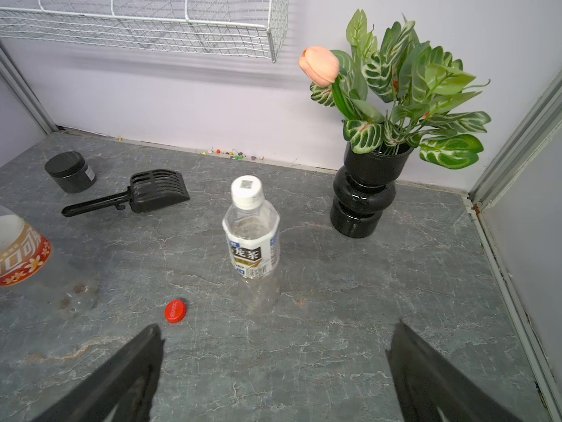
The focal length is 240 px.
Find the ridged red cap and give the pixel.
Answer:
(176, 311)

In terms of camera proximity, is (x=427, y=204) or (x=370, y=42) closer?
(x=370, y=42)

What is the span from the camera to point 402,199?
1.718 ft

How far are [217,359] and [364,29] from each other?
466 millimetres

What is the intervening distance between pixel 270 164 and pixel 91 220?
0.40 meters

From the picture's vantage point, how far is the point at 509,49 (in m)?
0.38

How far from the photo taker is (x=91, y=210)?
0.45 metres

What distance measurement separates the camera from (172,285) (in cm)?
38.9

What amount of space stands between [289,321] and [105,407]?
12.27 inches

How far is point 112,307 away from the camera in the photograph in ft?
1.20

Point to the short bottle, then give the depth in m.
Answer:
(252, 241), 0.240 m

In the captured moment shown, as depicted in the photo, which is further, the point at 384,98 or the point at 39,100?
the point at 39,100

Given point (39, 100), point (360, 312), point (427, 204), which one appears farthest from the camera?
point (39, 100)

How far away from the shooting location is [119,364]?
0.07 m

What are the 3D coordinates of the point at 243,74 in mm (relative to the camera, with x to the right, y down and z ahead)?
(-78, -261, 475)

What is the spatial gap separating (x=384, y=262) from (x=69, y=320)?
51.1 cm

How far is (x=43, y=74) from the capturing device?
1.924 ft

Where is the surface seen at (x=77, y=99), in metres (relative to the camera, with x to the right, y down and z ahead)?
(-0.555, -0.282, 0.618)

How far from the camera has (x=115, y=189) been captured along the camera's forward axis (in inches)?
20.73
